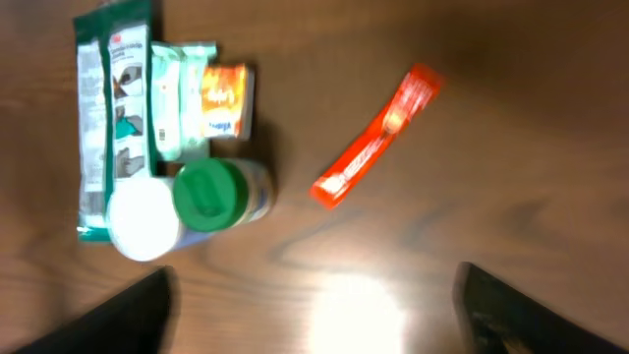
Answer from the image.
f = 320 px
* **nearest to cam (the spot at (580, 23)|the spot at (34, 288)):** The spot at (580, 23).
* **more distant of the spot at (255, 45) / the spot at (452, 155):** The spot at (255, 45).
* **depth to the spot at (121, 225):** 31 cm.
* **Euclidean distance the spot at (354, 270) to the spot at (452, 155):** 15 cm.
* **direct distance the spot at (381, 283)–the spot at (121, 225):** 26 cm.
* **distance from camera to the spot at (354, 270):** 32 cm.
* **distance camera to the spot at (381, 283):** 31 cm.
